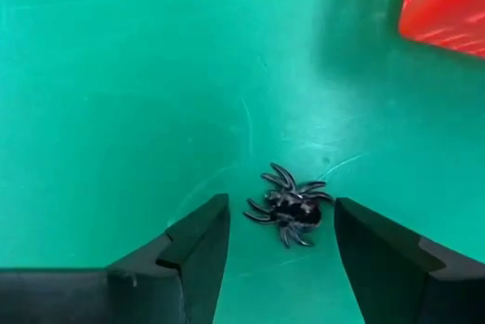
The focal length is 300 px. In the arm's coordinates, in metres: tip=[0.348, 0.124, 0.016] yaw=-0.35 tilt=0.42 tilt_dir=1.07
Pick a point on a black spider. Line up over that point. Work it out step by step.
Black spider: pixel (287, 209)
Spot straight below the gripper: (286, 208)
Error right in the image ≈ 0.000 m
Error up in the image ≈ 0.000 m
Image right, in the arm's axes = (cos(yaw), sin(yaw)) = (cos(-0.35), sin(-0.35)) = (0.939, -0.343)
Image up, in the arm's axes = (-sin(yaw), cos(yaw)) = (0.343, 0.939)
Move = error right × image right + error up × image up = 0.000 × (0.939, -0.343) + 0.000 × (0.343, 0.939) = (0.000, 0.000) m
Goal = tip + move = (0.348, 0.124) + (0.000, 0.000) = (0.348, 0.124) m
Distance to move = √(0.000² + 0.000²) = 0.000 m
Lined up to begin with (within 0.02 m)? 0.000 < 0.02, so yes
